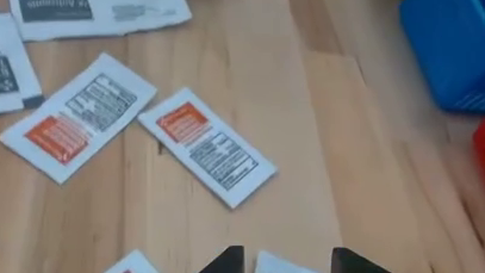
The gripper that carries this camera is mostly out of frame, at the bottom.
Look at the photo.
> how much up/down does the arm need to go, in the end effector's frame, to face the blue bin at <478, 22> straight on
2.7 in up
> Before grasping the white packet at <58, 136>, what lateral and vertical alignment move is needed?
3.7 in to the left and 0.8 in up
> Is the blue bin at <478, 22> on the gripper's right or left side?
right
